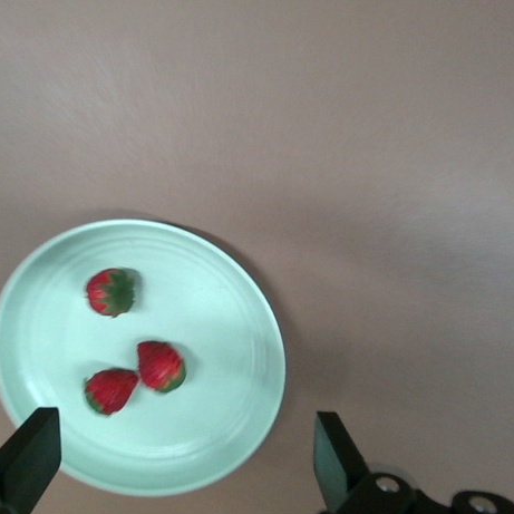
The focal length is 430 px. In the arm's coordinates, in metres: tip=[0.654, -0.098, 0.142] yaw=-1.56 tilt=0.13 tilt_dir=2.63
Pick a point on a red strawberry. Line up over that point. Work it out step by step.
Red strawberry: pixel (161, 365)
Spot straight below the gripper: (212, 324)
Offset right in the picture ~ -0.032 m
Offset up in the picture ~ -0.021 m
Picture right, in the arm's axes = (cos(yaw), sin(yaw)) = (cos(-1.56), sin(-1.56)) = (0.011, -1.000)
Picture up, in the arm's axes = (-sin(yaw), cos(yaw)) = (1.000, 0.011)
Move = offset right * picture right + offset up * picture up = -0.032 * (0.011, -1.000) + (-0.021) * (1.000, 0.011) = (-0.021, 0.032) m
New position = tip + move = (0.654, -0.098) + (-0.021, 0.032) = (0.633, -0.066) m
Length of the move = sqrt((-0.021)**2 + 0.032**2) = 0.038 m
Lined up to begin with (within 0.02 m)? 0.038 >= 0.02, so no
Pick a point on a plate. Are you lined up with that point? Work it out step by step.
Plate: pixel (173, 443)
Spot straight below the gripper: (212, 324)
Offset right in the picture ~ -0.031 m
Offset up in the picture ~ -0.092 m
Picture right, in the arm's axes = (cos(yaw), sin(yaw)) = (cos(-1.56), sin(-1.56)) = (0.011, -1.000)
Picture up, in the arm's axes = (-sin(yaw), cos(yaw)) = (1.000, 0.011)
Move = offset right * picture right + offset up * picture up = -0.031 * (0.011, -1.000) + (-0.092) * (1.000, 0.011) = (-0.092, 0.030) m
New position = tip + move = (0.654, -0.098) + (-0.092, 0.030) = (0.562, -0.068) m
Length of the move = sqrt((-0.092)**2 + 0.030**2) = 0.097 m
Lined up (within 0.02 m)? 0.097 >= 0.02, so no
